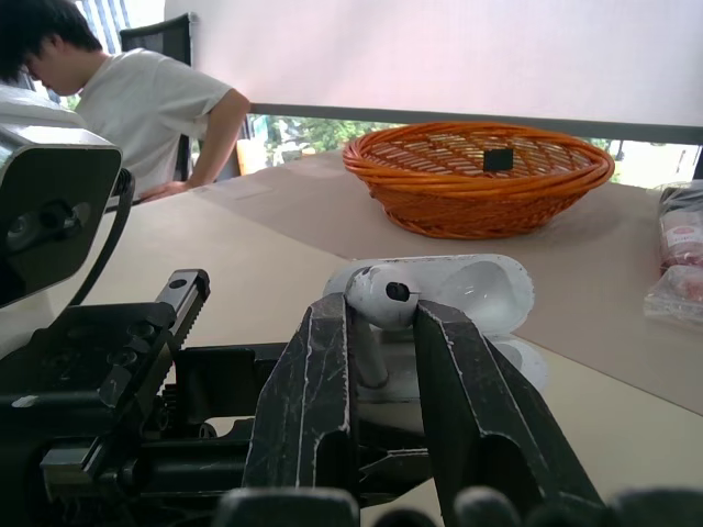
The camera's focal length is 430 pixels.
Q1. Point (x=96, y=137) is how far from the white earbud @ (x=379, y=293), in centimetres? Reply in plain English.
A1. Close to 8.5 centimeters.

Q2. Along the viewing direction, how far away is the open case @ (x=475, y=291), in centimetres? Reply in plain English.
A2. The open case @ (x=475, y=291) sits about 10.8 centimeters away.

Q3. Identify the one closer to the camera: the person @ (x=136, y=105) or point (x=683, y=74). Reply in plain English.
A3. Point (x=683, y=74), I think.

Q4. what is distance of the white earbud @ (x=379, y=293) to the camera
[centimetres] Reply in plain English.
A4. About 9.6 centimeters from the camera.

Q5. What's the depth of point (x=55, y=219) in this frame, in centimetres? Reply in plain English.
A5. Maybe 10.0 centimeters.

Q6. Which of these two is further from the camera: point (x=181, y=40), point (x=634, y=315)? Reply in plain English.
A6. That would be point (x=181, y=40).

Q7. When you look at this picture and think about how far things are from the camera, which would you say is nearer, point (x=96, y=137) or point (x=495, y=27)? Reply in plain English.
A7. Pretty sure it's point (x=96, y=137).

